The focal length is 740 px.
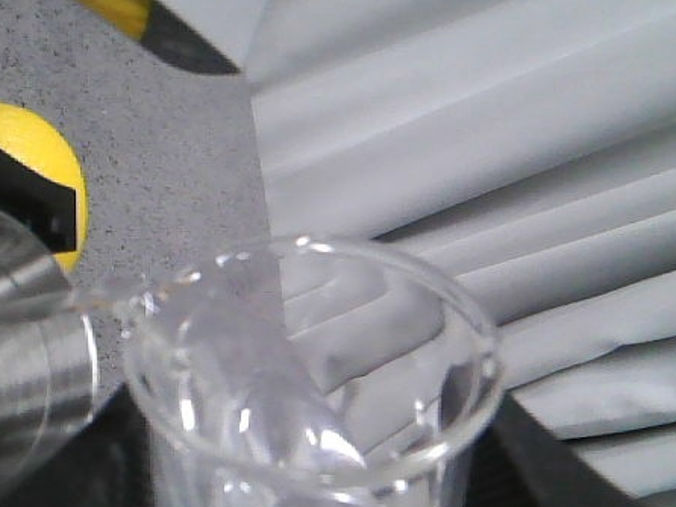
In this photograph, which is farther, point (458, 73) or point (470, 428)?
point (458, 73)

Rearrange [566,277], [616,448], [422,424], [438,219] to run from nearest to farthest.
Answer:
[422,424] → [616,448] → [566,277] → [438,219]

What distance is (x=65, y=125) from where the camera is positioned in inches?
17.20

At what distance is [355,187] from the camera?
0.646m

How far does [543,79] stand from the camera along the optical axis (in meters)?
0.595

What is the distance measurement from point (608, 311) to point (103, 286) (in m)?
0.333

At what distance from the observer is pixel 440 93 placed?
0.653 meters

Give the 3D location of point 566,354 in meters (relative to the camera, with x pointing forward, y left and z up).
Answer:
(0.519, -0.156, -0.069)

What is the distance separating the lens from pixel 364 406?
5.14 inches

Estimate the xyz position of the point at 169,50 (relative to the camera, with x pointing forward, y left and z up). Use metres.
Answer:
(0.143, 0.033, 0.039)

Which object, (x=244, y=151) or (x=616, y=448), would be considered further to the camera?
(x=244, y=151)

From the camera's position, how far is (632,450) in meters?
0.497

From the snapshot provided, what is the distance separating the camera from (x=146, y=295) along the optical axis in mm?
116

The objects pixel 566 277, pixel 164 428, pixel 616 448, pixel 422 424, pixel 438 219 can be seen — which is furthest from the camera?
pixel 438 219

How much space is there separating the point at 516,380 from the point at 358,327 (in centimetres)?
42.4

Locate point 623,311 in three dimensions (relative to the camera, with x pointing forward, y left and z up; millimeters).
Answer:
(514, -193, -39)

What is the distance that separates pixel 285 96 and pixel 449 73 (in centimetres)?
16.1

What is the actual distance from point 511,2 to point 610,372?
35.0cm

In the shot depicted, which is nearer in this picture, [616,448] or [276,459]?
[276,459]

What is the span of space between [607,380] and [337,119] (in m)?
0.331

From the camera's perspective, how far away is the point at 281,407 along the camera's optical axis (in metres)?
0.131

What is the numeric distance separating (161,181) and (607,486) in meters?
0.468

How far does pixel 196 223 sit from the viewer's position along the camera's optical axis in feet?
1.798
